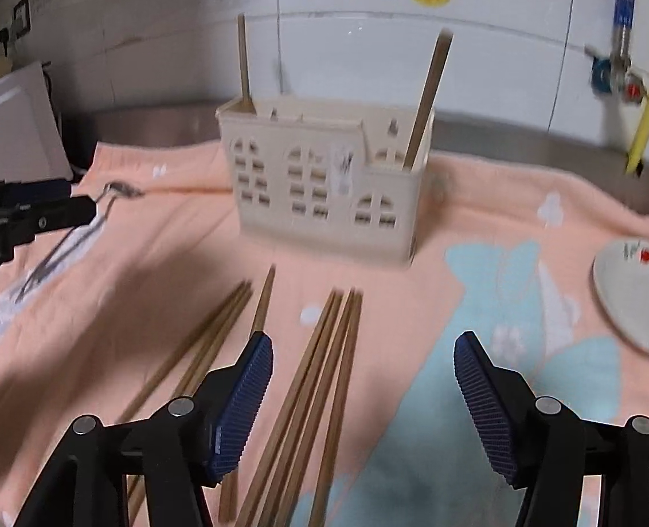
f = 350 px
Given the caddy located at (325, 192) and the towel located at (483, 215), return the one closer to the camera. Return JSON.
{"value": "caddy"}
Does the surface at (301, 492) lie farther from the camera than the surface at (433, 3)? Return JSON.
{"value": false}
How much distance separates the camera from the surface at (456, 272) (cm)? Return JSON.
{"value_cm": 33.0}
depth from camera for the surface at (442, 243)
(Unit: cm) Return JSON.
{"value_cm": 36.3}
What's the camera's distance to the surface at (449, 260) (cm)? Return JSON.
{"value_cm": 34.4}
Range to the surface at (606, 84) (cm)? Return JSON.
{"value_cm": 25.3}
What's the straight distance from the caddy located at (325, 192) over to the towel located at (483, 215) (cm)? Return JSON.
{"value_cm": 20.5}
What's the camera's distance to the surface at (413, 74) (cm)? Return JSON.
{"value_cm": 34.3}
